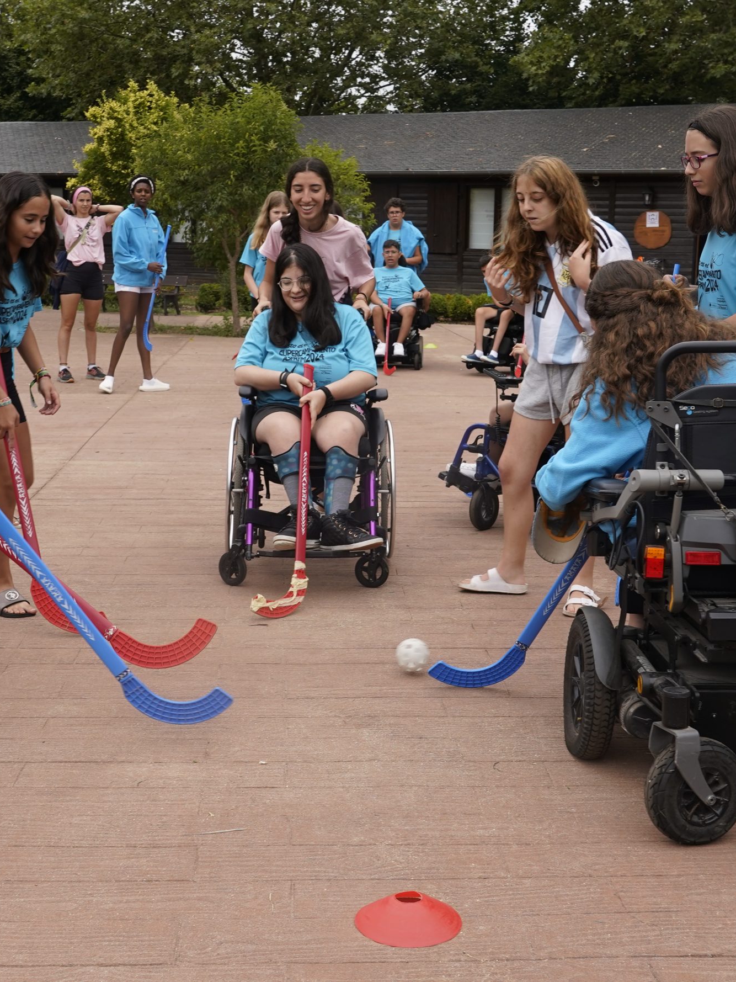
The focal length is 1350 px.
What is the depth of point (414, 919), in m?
3.012
